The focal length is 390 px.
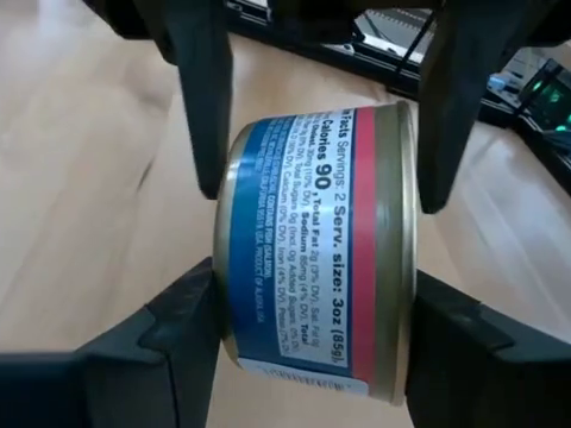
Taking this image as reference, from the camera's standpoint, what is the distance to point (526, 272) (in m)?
0.338

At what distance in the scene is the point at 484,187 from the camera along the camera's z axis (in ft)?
1.391

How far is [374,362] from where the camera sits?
0.084m

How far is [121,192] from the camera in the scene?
230 millimetres

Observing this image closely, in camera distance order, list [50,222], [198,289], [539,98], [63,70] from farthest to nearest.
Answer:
1. [539,98]
2. [63,70]
3. [50,222]
4. [198,289]

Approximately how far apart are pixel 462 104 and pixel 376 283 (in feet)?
0.194

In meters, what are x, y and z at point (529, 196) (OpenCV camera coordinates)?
(0.271, -0.019, 0.448)

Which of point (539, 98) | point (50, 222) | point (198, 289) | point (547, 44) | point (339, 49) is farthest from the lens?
point (539, 98)

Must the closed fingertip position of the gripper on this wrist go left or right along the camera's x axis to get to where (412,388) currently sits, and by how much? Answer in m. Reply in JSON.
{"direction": "right", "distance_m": 0.024}

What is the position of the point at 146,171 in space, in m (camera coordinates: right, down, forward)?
(-0.092, -0.028, 0.249)

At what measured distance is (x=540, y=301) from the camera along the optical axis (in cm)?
31.6

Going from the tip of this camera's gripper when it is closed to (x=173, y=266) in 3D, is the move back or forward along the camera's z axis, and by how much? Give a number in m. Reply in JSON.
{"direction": "forward", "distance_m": 0.098}

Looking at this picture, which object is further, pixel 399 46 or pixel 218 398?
pixel 399 46

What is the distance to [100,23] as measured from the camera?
1.208ft

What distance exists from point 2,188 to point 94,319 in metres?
0.095

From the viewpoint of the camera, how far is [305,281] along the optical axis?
0.082 metres

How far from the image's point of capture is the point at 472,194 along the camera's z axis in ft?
1.320

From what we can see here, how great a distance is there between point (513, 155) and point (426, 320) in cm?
53.0

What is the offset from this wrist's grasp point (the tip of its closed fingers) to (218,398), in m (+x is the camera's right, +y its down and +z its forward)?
(-0.033, 0.064, 0.061)

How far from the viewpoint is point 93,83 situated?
29.5 cm

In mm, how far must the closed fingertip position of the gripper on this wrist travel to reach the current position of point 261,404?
96

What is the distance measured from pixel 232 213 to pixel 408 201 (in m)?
0.038

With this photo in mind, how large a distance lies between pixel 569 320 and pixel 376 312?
0.314 m

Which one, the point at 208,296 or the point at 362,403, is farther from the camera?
the point at 362,403

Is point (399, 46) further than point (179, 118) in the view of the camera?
Yes

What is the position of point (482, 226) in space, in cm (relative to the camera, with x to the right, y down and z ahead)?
(17.8, 1.1, 36.4)
